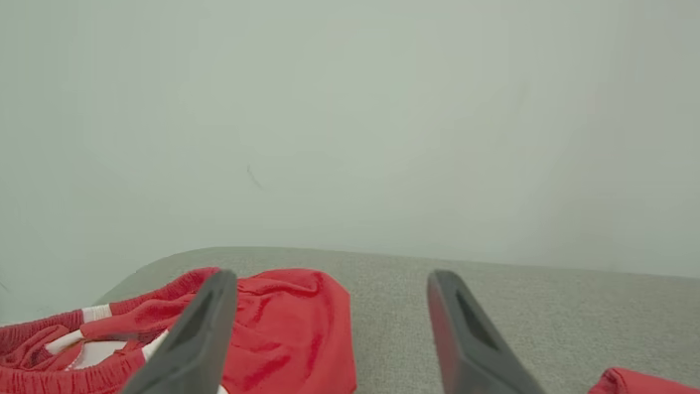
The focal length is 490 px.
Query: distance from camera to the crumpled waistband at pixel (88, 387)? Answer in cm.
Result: 22.7 cm from the camera.
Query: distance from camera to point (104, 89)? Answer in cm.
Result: 55.9 cm from the camera.
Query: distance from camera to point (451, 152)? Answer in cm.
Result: 53.7 cm from the camera.
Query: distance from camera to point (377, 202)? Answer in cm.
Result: 56.6 cm from the camera.
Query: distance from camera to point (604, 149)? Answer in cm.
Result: 51.7 cm from the camera.
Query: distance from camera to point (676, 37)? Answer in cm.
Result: 47.5 cm from the camera.
